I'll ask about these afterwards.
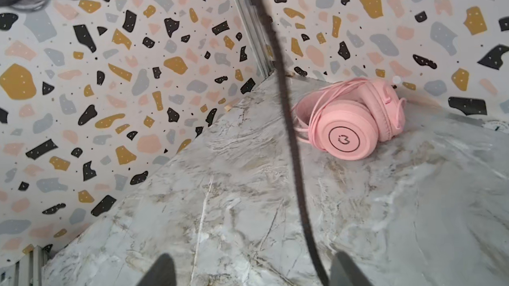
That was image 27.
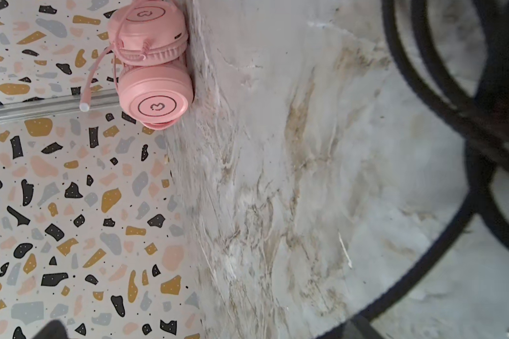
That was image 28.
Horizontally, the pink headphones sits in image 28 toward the left.
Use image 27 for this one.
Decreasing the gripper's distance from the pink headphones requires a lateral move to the right.
